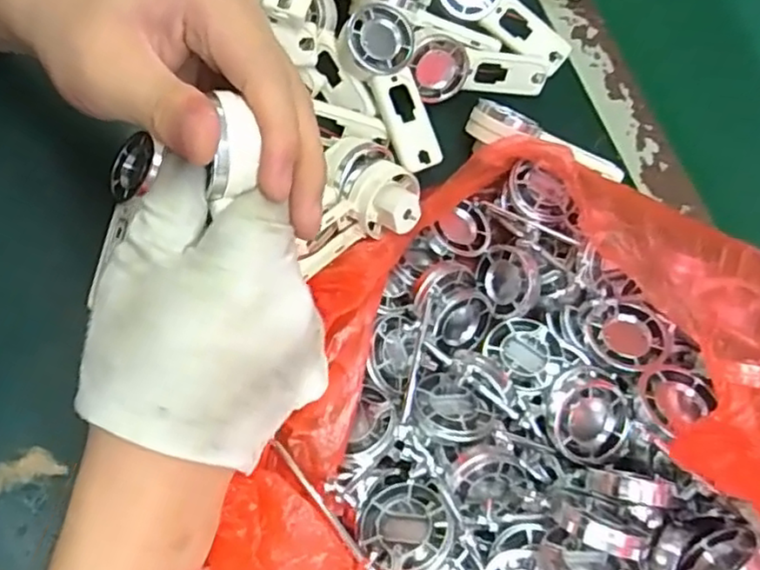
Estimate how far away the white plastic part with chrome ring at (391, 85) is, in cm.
37.1
